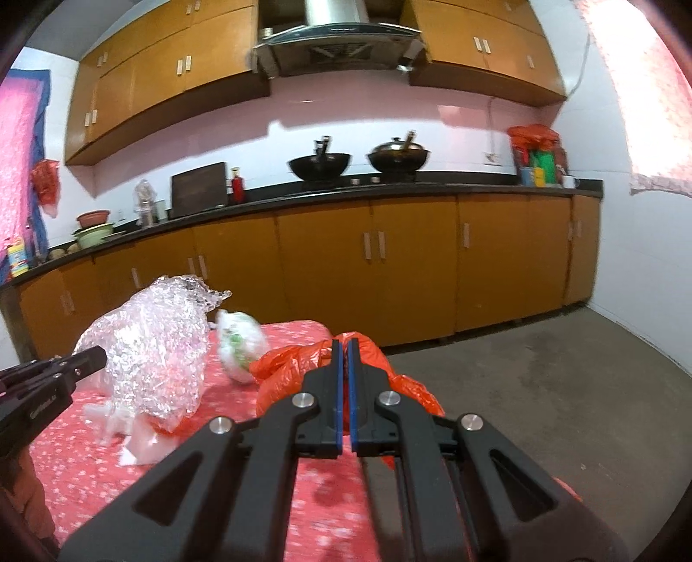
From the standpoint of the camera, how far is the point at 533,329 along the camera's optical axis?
3.964 feet

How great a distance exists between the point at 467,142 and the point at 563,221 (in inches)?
32.48

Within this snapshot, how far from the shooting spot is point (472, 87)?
1267mm

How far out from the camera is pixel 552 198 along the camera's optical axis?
40.56 inches

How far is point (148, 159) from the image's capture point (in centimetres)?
136.5

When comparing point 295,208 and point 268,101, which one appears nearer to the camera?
point 295,208

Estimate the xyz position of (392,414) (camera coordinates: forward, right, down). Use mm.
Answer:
(69, 14, 38)

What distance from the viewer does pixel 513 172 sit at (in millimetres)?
1528

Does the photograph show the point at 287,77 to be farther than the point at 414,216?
Yes

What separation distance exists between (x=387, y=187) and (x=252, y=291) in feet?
2.328

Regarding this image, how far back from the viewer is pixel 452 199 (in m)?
1.029

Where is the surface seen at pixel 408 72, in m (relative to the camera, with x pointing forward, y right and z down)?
(1.304, 0.419, -1.374)

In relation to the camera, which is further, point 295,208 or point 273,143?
point 273,143

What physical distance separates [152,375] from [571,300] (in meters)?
1.910

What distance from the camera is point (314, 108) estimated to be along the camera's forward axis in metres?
1.373

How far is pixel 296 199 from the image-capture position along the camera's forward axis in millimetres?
991

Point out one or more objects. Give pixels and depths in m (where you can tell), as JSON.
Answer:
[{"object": "whitish bag", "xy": [238, 342], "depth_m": 0.331}, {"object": "orange plastic bag", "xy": [299, 361]}]

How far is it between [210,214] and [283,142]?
29.26 inches
